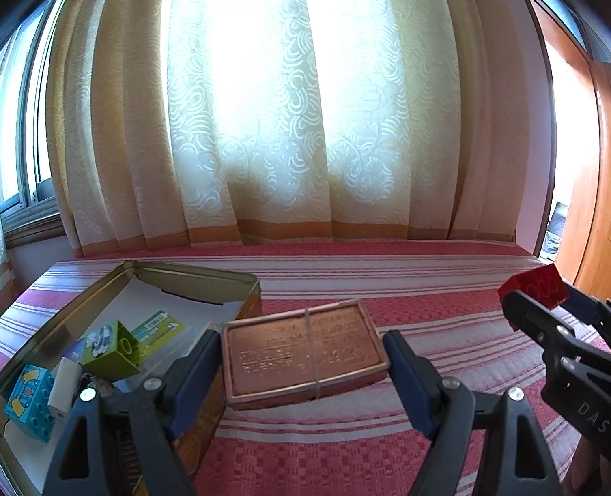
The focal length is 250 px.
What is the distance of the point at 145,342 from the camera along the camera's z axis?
16.5 centimetres

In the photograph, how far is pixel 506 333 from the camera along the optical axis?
0.211 metres

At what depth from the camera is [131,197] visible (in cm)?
35.7

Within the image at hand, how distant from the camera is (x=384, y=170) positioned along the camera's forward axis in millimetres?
390

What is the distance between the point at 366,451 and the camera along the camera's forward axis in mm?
119

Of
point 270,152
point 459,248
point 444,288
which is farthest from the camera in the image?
point 459,248

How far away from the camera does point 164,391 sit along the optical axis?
0.062 meters

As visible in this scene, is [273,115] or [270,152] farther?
[270,152]

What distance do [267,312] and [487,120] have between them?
0.519 metres

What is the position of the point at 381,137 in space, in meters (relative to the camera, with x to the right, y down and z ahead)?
(0.123, -0.182, 0.363)

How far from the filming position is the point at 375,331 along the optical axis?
0.108m

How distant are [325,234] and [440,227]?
9.62 inches

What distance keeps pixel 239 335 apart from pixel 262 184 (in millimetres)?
330

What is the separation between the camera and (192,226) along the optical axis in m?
0.399

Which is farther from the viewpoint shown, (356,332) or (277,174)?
(277,174)

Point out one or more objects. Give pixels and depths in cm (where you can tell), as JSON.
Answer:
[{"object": "patterned curtain", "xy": [288, 132], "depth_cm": 34.6}, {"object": "card", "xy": [158, 329], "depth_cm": 18.1}, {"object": "window", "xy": [20, 132]}, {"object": "open tin", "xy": [227, 280], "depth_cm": 23.8}, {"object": "green brick", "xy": [114, 349], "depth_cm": 11.7}, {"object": "wooden door", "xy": [609, 233]}]

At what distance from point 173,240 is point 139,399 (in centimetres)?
40.2

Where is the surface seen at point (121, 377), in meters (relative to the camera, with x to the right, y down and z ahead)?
(-0.136, 0.092, 0.126)
